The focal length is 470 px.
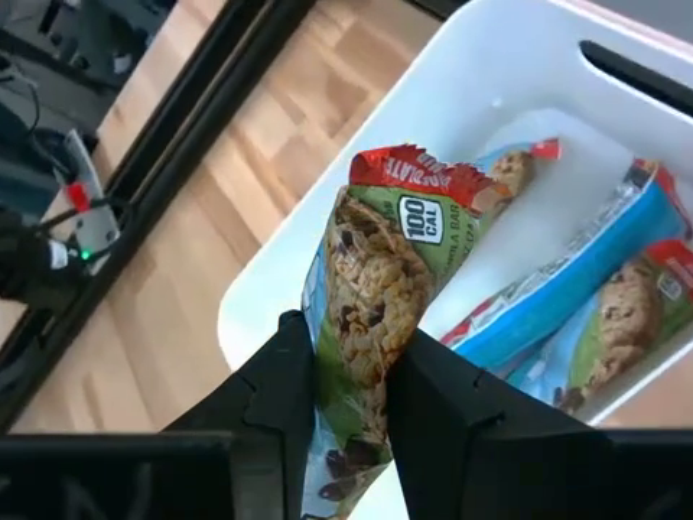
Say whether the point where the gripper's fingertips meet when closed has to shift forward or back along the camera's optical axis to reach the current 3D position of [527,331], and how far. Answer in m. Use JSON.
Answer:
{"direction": "forward", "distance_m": 0.085}

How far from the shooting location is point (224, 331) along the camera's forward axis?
0.717ft

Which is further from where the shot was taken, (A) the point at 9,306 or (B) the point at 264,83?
(A) the point at 9,306

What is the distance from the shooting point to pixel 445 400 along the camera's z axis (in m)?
0.069

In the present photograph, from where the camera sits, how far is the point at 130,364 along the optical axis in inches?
15.24

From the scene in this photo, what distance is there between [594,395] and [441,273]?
12.4 centimetres

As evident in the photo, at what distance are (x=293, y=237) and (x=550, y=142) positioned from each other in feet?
0.392

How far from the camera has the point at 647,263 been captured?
0.582 feet

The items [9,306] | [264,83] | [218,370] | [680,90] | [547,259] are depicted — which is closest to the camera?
[680,90]

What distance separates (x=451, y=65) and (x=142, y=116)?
0.369 m

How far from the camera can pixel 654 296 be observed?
0.175 metres

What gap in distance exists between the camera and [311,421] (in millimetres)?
89

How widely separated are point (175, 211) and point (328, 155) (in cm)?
16.1

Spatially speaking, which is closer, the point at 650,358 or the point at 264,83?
the point at 650,358

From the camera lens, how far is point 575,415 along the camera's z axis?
175 millimetres

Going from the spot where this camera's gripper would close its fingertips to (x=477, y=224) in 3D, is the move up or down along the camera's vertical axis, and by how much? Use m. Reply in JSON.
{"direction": "up", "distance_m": 0.024}

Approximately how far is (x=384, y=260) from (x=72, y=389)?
45.5cm

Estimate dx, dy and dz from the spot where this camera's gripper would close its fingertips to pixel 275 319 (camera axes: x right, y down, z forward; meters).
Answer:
(-0.035, 0.010, 0.108)

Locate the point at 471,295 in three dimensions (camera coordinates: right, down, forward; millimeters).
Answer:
(57, 16, 222)

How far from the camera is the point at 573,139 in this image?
21.3cm

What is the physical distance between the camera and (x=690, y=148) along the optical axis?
0.569 feet

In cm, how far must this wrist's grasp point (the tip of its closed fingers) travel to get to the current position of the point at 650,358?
11.9

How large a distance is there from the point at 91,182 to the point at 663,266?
453 millimetres

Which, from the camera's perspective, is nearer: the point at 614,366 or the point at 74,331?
the point at 614,366

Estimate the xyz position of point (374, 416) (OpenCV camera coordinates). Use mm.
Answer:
(5, 29, 88)

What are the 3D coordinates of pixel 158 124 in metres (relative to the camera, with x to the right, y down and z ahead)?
(-0.168, -0.120, 0.404)

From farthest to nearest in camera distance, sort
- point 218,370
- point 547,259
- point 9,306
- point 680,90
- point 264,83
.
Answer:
point 9,306, point 264,83, point 218,370, point 547,259, point 680,90
